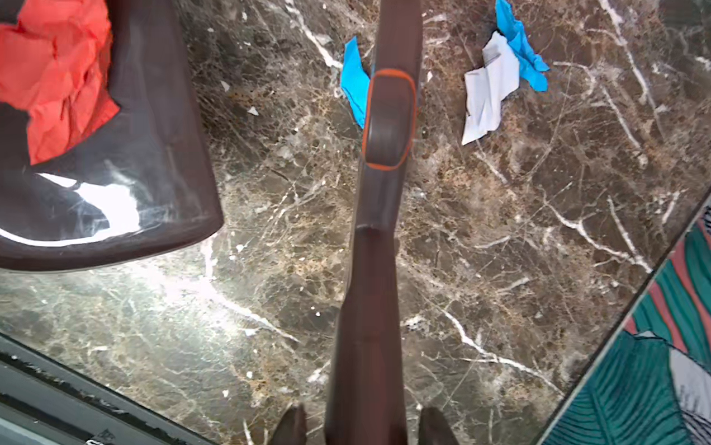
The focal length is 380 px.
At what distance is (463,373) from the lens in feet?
1.36

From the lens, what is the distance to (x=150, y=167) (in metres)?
0.22

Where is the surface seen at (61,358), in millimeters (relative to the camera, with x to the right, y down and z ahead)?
(-246, 106, 319)

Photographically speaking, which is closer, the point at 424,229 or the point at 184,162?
the point at 184,162

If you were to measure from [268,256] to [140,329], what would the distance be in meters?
0.12

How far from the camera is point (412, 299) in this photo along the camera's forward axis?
0.39m

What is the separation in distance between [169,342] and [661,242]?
0.55 m

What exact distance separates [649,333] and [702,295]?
7.4 cm

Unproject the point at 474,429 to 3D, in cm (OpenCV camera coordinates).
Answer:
(13.6, 22.0, 43.3)

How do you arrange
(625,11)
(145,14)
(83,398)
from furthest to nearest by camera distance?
(625,11), (83,398), (145,14)

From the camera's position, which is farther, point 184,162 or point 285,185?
point 285,185

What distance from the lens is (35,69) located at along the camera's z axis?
0.606 feet

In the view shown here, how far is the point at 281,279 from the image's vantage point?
351 millimetres

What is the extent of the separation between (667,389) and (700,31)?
15.05 inches

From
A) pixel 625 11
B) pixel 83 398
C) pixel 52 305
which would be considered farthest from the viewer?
pixel 625 11

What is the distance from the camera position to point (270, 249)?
1.126 feet

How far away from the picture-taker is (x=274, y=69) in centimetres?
31.7

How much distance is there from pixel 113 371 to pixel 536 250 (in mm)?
426

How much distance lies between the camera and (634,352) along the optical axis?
49.2cm

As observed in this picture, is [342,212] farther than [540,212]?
No

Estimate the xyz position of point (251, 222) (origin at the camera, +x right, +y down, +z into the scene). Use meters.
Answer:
(-0.092, 0.000, 0.335)

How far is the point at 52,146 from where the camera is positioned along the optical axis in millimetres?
198

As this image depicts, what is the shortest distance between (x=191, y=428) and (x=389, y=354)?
0.34m
